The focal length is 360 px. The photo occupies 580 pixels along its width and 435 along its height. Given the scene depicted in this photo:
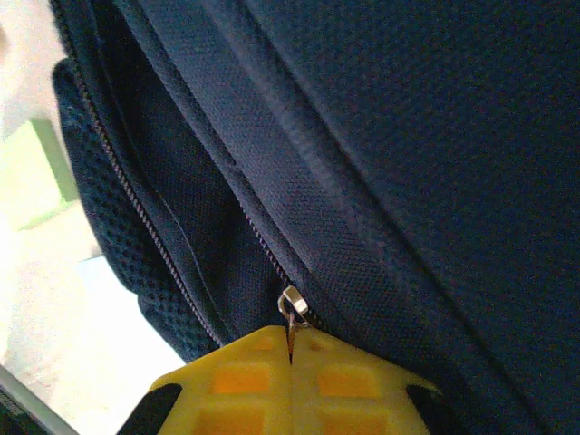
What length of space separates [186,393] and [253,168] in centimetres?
4.6

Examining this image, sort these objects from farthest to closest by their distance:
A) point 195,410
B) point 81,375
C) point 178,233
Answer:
point 81,375 > point 178,233 > point 195,410

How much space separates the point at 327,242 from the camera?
77 millimetres

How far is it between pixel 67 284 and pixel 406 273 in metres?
0.247

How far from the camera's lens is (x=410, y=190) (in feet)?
0.215

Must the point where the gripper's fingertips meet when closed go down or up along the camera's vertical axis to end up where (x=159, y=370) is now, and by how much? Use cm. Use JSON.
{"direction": "down", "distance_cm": 5.5}

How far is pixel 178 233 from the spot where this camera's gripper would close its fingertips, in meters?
0.044

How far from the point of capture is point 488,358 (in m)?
0.068

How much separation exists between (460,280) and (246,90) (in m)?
0.056

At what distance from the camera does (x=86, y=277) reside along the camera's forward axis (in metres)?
0.216

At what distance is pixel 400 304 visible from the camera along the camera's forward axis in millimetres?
73

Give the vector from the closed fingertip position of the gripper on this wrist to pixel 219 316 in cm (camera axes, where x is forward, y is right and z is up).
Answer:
(1.1, -2.2, 0.4)

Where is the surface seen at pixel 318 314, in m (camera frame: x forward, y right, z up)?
(0.086, 0.007, -0.023)

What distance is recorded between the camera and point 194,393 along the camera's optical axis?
0.061 meters

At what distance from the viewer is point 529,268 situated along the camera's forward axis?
0.065 meters

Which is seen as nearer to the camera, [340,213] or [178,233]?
[340,213]

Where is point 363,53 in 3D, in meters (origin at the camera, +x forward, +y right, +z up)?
(0.061, 0.013, 0.028)

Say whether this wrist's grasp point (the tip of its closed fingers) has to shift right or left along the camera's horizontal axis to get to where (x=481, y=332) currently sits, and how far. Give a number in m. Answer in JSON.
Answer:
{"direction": "right", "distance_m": 0.036}

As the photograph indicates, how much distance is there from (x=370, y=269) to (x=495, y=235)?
24 mm

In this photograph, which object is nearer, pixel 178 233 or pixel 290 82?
pixel 290 82

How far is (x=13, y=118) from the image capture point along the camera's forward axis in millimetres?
227

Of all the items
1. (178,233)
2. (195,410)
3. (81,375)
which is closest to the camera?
(195,410)

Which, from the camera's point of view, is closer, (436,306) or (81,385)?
(436,306)

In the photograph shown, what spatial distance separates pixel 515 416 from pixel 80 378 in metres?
0.293

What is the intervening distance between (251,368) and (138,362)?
7.01 inches

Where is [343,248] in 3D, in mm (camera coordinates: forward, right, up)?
(76, 12, -7)

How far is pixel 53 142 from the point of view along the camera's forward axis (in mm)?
209
